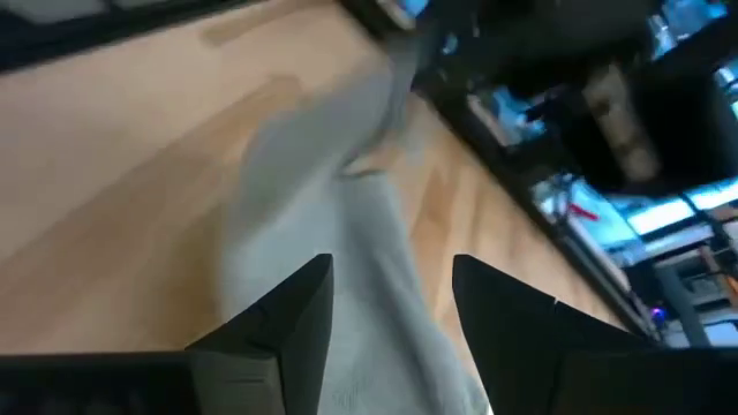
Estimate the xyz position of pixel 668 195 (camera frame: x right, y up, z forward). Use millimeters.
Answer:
(118, 4, 146)

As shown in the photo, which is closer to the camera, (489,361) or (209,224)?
(489,361)

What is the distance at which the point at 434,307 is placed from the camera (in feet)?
0.97

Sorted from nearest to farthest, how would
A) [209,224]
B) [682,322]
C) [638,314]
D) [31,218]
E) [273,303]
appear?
[273,303] < [31,218] < [209,224] < [638,314] < [682,322]

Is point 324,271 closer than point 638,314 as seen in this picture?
Yes

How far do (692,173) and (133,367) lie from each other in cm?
17.9

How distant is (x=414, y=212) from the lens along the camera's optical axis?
0.34 m

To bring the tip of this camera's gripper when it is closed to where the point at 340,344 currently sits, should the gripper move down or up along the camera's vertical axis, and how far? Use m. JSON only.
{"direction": "down", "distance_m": 0.063}

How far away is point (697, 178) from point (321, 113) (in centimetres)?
25.2

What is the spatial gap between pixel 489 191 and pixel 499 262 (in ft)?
0.37

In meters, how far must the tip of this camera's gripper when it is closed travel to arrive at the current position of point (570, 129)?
0.11

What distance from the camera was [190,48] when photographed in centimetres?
25.3

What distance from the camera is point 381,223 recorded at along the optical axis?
299 millimetres

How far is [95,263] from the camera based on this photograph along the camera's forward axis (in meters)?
0.16

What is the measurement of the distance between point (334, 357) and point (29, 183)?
0.546 ft

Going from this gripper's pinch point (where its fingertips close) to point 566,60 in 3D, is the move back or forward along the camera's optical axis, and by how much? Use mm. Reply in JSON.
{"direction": "forward", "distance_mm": 31}

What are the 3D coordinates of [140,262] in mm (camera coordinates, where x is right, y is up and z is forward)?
(-103, -26, 169)

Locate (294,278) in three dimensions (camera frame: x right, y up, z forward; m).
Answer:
(-0.017, -0.017, 0.088)

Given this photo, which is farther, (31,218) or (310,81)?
(310,81)

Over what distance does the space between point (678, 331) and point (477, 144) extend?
137.11 inches

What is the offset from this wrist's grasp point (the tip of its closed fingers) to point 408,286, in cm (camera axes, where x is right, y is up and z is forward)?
(2.1, -4.3, 17.4)

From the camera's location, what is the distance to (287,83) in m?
0.31

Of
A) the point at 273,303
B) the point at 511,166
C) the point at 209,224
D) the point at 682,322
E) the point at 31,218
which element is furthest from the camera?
the point at 682,322

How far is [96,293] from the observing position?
0.15 m

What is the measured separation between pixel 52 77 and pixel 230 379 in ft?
0.70

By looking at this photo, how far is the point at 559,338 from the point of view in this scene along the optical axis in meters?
0.06

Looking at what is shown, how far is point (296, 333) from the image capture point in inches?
2.64
